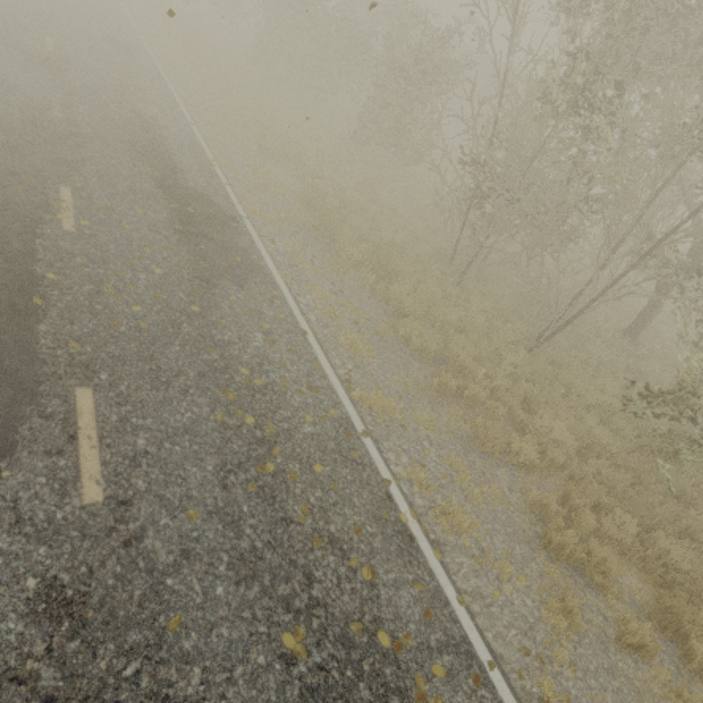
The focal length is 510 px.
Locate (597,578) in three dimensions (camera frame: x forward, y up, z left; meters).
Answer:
(7.11, -3.09, -3.33)

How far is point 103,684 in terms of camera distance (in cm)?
367

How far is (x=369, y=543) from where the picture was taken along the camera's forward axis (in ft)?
19.0

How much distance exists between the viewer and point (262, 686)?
4.15 meters

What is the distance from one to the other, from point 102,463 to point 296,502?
212 cm

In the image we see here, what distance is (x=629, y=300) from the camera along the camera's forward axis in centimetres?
2003

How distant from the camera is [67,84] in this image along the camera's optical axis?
1252 cm

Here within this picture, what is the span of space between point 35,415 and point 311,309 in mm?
5381

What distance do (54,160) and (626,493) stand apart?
11921 mm

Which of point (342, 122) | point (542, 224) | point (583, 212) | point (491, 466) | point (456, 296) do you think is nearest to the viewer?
point (491, 466)

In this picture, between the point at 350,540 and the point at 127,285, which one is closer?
the point at 350,540

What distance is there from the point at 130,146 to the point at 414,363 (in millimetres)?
8077

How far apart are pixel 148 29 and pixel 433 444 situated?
2458 cm

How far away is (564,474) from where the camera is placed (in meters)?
8.99

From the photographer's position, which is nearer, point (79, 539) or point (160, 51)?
point (79, 539)

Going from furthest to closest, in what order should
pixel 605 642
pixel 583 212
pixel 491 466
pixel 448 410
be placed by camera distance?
pixel 583 212 > pixel 448 410 > pixel 491 466 > pixel 605 642

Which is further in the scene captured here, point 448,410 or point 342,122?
point 342,122

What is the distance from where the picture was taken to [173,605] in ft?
14.1

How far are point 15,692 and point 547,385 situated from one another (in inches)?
405

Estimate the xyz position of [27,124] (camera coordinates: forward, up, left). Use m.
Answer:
(9.94, 4.63, 6.60)

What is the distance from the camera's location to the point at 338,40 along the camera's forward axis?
76.4 ft

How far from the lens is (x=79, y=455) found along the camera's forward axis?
4.96 metres

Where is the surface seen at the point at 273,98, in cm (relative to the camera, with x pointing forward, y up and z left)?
(2022, 1022, 320)
